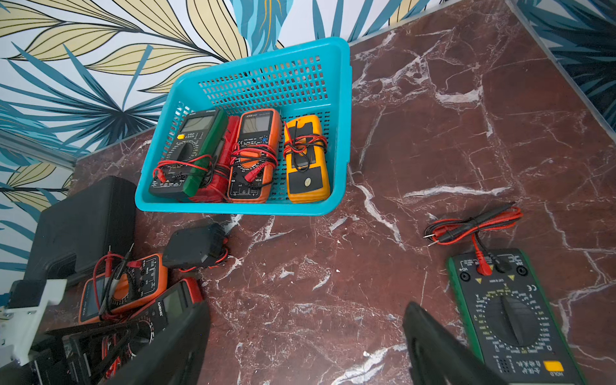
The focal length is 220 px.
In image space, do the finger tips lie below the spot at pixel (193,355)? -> no
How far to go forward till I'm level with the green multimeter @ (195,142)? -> 30.3 cm
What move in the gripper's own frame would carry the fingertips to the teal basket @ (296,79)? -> 1.5 cm left, then 8.0 cm up, then 37.3 cm forward
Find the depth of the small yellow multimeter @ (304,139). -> 36.6 cm
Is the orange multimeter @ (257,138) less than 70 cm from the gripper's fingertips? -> yes
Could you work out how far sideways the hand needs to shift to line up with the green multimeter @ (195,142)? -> 18.7 cm left
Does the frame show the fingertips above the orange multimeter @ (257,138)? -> no
